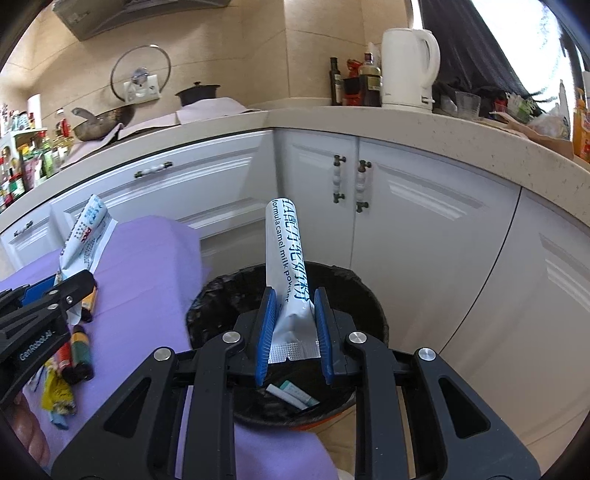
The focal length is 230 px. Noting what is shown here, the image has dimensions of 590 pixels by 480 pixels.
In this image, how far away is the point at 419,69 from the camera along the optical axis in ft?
1.279

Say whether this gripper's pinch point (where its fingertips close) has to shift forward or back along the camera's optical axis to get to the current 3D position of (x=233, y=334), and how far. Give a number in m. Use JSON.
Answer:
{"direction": "back", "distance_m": 0.051}

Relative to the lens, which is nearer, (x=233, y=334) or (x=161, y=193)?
(x=233, y=334)

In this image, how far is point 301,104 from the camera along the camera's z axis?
0.781 meters

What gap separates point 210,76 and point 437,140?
117.8cm

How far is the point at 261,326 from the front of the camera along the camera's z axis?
86mm

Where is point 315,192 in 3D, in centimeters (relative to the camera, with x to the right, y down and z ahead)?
(5.7, -13.2, 64.1)

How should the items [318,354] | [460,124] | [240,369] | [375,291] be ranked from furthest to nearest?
[375,291] → [460,124] → [318,354] → [240,369]

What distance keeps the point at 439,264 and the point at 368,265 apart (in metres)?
0.206

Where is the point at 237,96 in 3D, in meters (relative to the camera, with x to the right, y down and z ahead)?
(-0.324, -0.787, 1.055)

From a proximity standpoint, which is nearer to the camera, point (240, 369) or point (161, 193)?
point (240, 369)

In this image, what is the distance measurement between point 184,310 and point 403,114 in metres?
0.410

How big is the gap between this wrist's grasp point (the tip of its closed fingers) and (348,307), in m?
0.240

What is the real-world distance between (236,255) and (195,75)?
966mm

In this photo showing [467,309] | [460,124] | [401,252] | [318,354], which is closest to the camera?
[318,354]

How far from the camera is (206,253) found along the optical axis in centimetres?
80.0

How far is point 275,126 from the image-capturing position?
2.193 ft

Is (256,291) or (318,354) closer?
(318,354)

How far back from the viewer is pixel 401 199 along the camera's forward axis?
0.395m

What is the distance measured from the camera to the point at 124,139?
20.25 inches

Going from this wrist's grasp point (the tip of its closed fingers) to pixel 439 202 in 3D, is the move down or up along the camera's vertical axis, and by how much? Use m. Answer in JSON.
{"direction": "up", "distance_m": 0.097}

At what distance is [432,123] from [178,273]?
16.18 inches

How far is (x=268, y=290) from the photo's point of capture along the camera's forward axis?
11.4 cm

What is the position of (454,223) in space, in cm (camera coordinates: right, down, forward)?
(26.2, -2.4, 30.8)

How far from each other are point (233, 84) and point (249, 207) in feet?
2.647

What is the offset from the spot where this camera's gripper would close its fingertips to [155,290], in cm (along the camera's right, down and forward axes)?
(-16.2, 2.4, 9.2)

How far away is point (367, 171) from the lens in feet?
1.464
